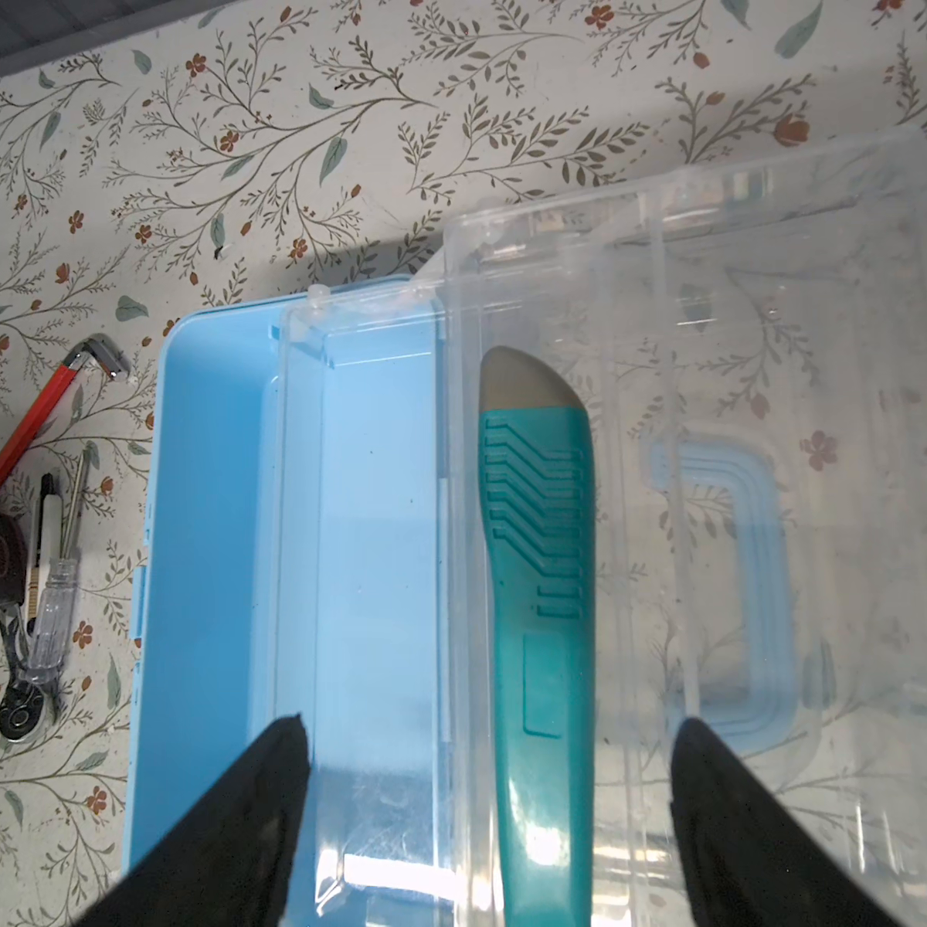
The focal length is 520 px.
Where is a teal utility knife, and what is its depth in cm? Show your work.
Location: (533, 416)
Endpoints: (493, 638), (594, 635)
Apparent span = sqrt((594 - 493)^2 + (638 - 635)^2) = 101 px
Real span ≈ 2.8 cm
Depth = focal length * real span / apparent span = 520 * 2.8 / 101 = 14.4 cm
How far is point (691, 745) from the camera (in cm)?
8.8
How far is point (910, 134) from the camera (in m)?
0.242
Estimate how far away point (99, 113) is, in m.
0.413
